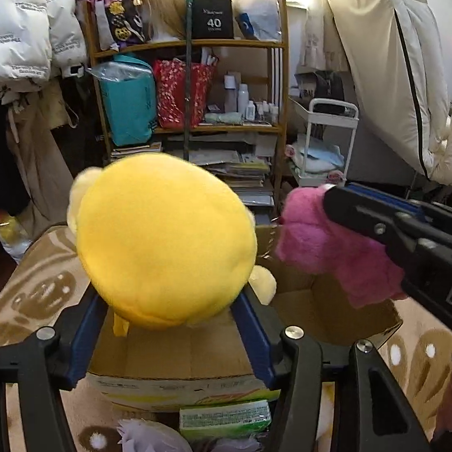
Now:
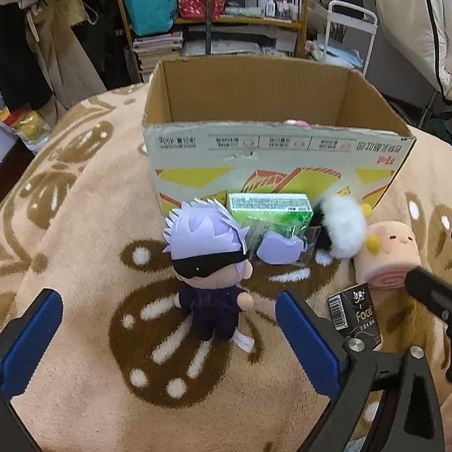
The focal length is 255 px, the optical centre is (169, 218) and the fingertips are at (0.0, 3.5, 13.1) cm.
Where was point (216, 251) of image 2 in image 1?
out of view
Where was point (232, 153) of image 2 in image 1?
[180, 391]
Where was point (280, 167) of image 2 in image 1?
[235, 391]
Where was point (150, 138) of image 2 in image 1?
[91, 378]
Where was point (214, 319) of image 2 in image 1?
out of view
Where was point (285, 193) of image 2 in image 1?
[243, 402]
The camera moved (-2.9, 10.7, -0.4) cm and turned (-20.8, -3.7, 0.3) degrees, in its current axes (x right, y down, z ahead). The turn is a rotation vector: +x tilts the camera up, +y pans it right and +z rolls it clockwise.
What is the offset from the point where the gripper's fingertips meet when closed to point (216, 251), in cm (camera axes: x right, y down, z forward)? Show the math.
Match in image 1: out of view, so can't triangulate
Estimated depth ≈ 17.2 cm
Right of the camera = (x - centre x) * depth / focal length = (216 - 169) * 17.2 / 255 = 3.2 cm
Down from the camera = (y - centre y) * depth / focal length = (251 - 218) * 17.2 / 255 = 2.2 cm
From the fingertips = (right, down, depth) - fingertips = (3.2, 2.2, 17.2) - (0.0, 3.5, 13.1) = (3.2, -1.3, 4.1) cm
If I closed now, would that point be between the fingertips? no
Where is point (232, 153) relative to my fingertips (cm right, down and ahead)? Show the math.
Match in image 1: (180, 391)
Lens distortion: too large to triangulate
Estimated depth ≈ 18.1 cm
Right of the camera ≈ 4.6 cm
Down from the camera ≈ -4.8 cm
From the fingertips = (right, down, depth) - fingertips = (4.6, -4.8, 18.1) - (0.0, 3.5, 13.1) = (4.6, -8.3, 5.0) cm
If I closed now, would that point be between the fingertips? no
